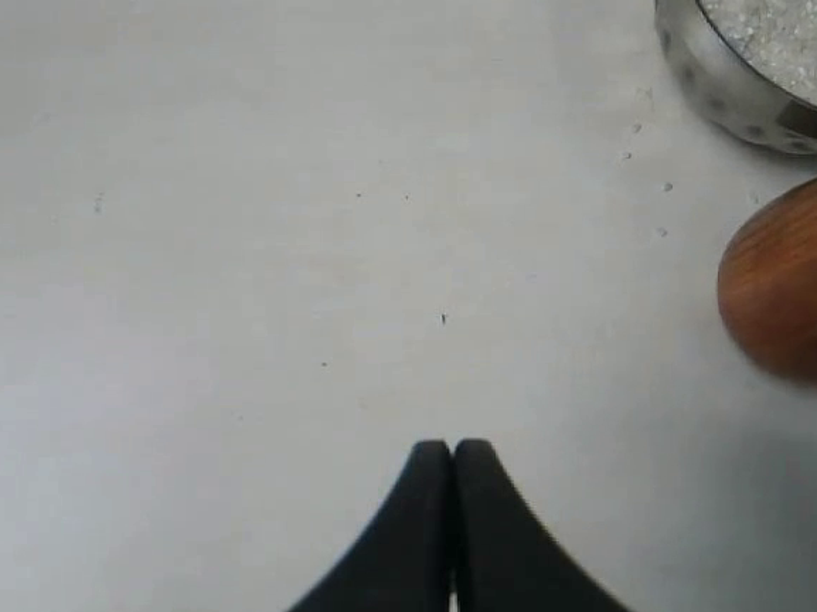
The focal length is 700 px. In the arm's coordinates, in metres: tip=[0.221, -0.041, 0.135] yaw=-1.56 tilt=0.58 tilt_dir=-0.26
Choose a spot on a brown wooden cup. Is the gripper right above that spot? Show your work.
Brown wooden cup: pixel (790, 308)
Where the gripper would land: (380, 468)
Error right in the image ≈ 0.130 m
Error up in the image ≈ 0.054 m
Image right, in the arm's axes = (cos(yaw), sin(yaw)) = (cos(-1.56), sin(-1.56)) = (0.011, -1.000)
Image up, in the arm's axes = (-sin(yaw), cos(yaw)) = (1.000, 0.011)
Move = error right · image right + error up · image up = 0.130 · (0.011, -1.000) + 0.054 · (1.000, 0.011) = (0.055, -0.129) m
Goal = tip + move = (0.221, -0.041) + (0.055, -0.129) = (0.276, -0.170) m
Length of the move = √(0.055² + (-0.129)²) = 0.140 m
Lined up (within 0.02 m)? 0.140 ≥ 0.02, so no
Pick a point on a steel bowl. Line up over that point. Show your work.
Steel bowl: pixel (727, 91)
Where the gripper would land: (380, 468)
Error right in the image ≈ 0.120 m
Error up in the image ≈ 0.138 m
Image right, in the arm's axes = (cos(yaw), sin(yaw)) = (cos(-1.56), sin(-1.56)) = (0.011, -1.000)
Image up, in the arm's axes = (-sin(yaw), cos(yaw)) = (1.000, 0.011)
Move = error right · image right + error up · image up = 0.120 · (0.011, -1.000) + 0.138 · (1.000, 0.011) = (0.139, -0.118) m
Goal = tip + move = (0.221, -0.041) + (0.139, -0.118) = (0.360, -0.159) m
Length of the move = √(0.139² + (-0.118)²) = 0.182 m
Already lined up (within 0.02 m)? 0.182 ≥ 0.02, so no
